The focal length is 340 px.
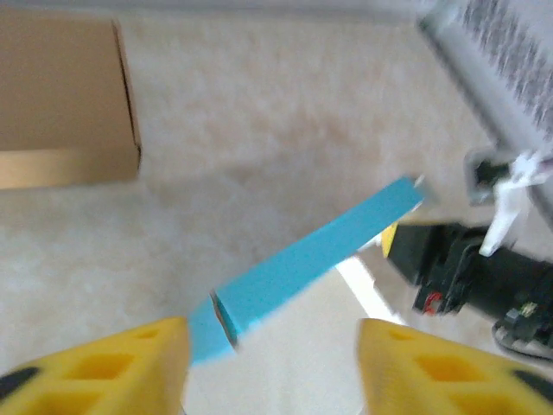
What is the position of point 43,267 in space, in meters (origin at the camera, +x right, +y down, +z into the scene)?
(-0.189, 0.047, 0.279)

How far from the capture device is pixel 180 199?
34.8 cm

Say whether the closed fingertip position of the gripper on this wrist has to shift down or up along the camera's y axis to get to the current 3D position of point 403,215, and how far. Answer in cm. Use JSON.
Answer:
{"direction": "up", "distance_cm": 3.0}

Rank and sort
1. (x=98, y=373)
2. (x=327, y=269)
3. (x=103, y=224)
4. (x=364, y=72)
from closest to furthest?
(x=98, y=373)
(x=327, y=269)
(x=103, y=224)
(x=364, y=72)

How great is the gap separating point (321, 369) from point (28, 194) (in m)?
0.314

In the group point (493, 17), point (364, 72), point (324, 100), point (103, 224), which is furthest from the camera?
point (493, 17)

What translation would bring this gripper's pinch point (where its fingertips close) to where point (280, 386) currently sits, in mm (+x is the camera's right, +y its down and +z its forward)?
(8, 126, 214)

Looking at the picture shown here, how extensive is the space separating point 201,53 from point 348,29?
0.954 feet

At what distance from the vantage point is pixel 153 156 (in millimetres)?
356

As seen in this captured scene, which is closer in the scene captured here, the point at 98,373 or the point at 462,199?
the point at 98,373

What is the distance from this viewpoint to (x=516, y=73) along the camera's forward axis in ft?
2.036

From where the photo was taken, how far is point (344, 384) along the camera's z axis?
33.0 cm

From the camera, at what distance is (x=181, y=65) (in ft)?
1.380

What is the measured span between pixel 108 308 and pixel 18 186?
13.4 cm

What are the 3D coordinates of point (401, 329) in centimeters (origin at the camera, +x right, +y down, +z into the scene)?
(3.2, 2.9, 8.2)

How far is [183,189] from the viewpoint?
1.159 feet

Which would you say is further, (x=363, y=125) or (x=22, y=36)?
(x=363, y=125)

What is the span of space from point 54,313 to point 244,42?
404 mm

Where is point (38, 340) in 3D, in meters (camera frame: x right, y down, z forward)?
(-0.179, 0.100, 0.259)

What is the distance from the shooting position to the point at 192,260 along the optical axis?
0.326 m

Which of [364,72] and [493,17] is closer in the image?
[364,72]

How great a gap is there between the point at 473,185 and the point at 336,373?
0.700ft

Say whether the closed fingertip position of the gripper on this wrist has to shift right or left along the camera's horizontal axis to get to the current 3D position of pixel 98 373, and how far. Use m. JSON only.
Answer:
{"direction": "left", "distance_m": 0.038}

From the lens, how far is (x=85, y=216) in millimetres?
307

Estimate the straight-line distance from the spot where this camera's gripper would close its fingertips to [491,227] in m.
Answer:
0.224

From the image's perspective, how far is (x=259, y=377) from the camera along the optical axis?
1.001ft

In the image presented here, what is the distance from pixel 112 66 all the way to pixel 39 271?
7.79 inches
